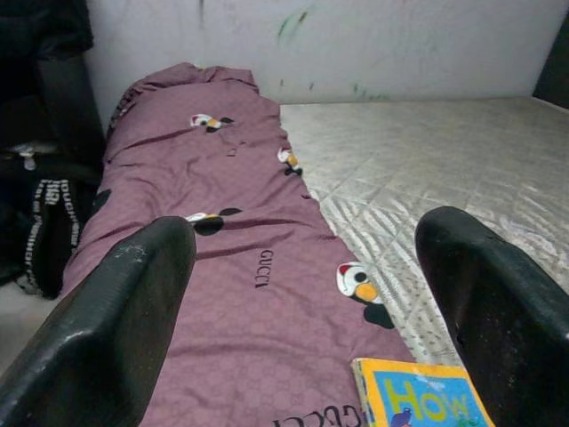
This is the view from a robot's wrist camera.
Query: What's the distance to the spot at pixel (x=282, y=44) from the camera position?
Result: 129.1 cm
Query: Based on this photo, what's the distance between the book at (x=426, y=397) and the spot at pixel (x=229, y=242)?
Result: 38.4 cm
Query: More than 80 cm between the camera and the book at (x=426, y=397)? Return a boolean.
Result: false
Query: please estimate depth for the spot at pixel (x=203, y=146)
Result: 96.5 cm
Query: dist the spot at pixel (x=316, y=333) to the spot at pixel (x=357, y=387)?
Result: 9.9 cm
